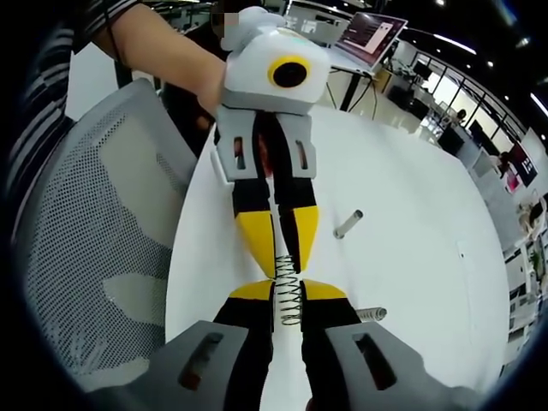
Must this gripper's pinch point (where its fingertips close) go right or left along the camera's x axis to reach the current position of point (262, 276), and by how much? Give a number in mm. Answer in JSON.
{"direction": "left", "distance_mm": 26}

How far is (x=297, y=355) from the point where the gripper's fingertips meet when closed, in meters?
0.109

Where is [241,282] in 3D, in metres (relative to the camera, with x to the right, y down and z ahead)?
(-0.045, 0.089, 0.189)

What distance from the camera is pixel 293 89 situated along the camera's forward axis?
0.104 metres

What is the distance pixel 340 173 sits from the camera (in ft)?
1.057

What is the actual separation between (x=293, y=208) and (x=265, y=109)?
0.262 ft

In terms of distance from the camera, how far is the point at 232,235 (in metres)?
0.220

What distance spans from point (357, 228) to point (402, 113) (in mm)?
4906

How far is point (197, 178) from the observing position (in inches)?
10.30

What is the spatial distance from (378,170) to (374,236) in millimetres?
171

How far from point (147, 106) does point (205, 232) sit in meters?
0.192

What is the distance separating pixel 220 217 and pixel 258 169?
13.1cm

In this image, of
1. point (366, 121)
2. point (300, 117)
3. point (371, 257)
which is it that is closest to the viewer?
point (300, 117)

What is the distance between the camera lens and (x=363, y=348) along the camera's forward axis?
1.73 inches

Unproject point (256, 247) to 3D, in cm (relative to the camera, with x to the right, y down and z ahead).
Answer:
(-1.6, 2.9, 11.5)

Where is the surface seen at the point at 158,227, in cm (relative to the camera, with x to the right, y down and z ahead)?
(-16.7, 3.3, 20.6)

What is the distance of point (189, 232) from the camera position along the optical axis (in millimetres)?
211

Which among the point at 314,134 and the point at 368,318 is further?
the point at 314,134

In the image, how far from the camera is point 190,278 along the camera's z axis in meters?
0.178

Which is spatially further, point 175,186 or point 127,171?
point 175,186

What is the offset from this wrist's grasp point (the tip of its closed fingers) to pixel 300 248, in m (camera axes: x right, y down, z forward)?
(0.009, -0.030, -0.002)

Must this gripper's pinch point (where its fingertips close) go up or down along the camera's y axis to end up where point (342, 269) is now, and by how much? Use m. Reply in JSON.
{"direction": "down", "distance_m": 0.025}

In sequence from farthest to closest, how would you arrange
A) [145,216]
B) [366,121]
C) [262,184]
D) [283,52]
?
[366,121], [145,216], [262,184], [283,52]

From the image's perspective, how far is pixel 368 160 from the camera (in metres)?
0.369

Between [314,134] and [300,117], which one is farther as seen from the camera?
[314,134]

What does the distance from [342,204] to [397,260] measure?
0.434 feet

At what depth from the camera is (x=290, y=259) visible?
0.412 feet
